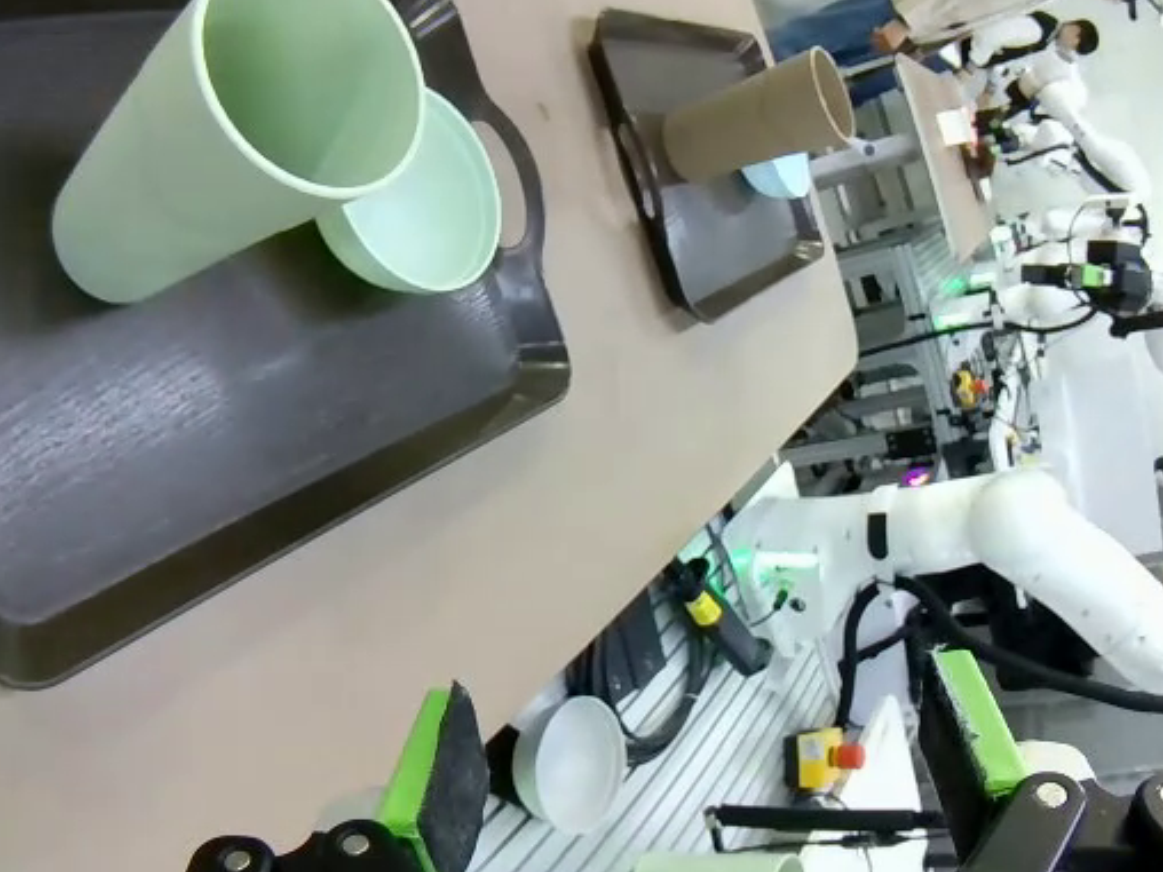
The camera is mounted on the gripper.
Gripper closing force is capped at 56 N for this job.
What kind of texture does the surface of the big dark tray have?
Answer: A wood-grain-like texture
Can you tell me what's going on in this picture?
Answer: A robot gripper is beside a table holding dark trays with cups and bowls, with white robot arms and people in the background.
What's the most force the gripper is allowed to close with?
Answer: The gripper's closing force is capped at 56 N.
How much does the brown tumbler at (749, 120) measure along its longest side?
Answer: around 17.4 cm
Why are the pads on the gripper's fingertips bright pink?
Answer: They're green and black, not pink.
